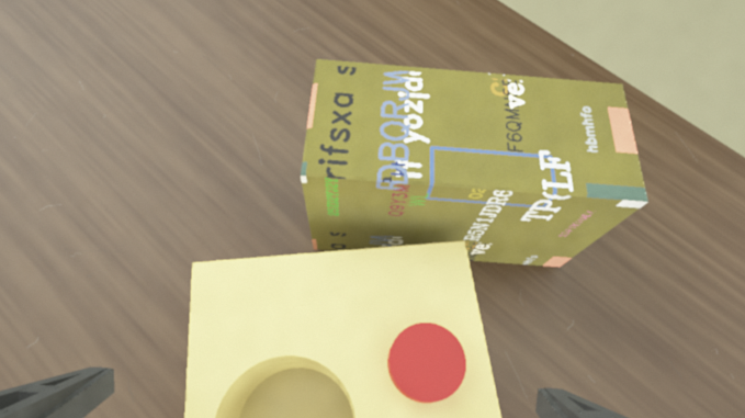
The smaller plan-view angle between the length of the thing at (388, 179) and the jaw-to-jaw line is 1°.
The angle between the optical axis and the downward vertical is 27°.
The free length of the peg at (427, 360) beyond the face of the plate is 0.6 centimetres.
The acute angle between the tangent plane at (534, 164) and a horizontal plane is 0°.
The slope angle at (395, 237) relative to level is 90°.
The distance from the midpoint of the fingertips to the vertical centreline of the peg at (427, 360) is 3.2 centimetres.
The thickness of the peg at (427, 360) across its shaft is 2.4 centimetres.
